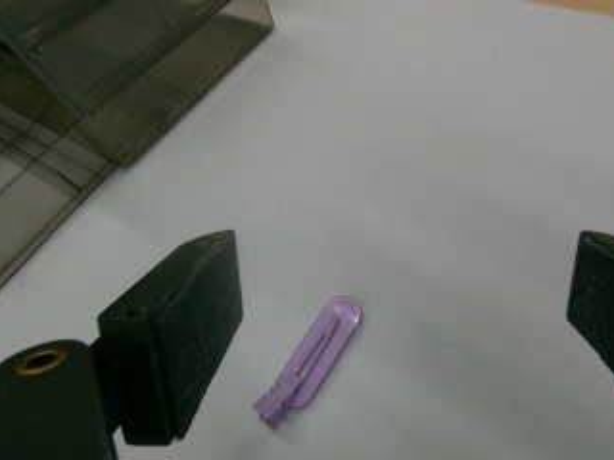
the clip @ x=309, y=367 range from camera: 15 cm
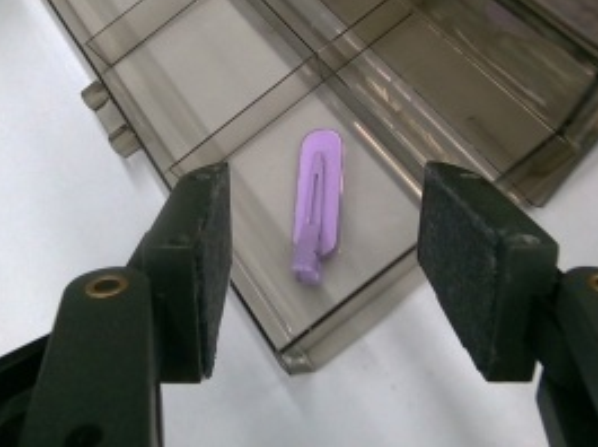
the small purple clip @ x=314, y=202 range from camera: 16 cm
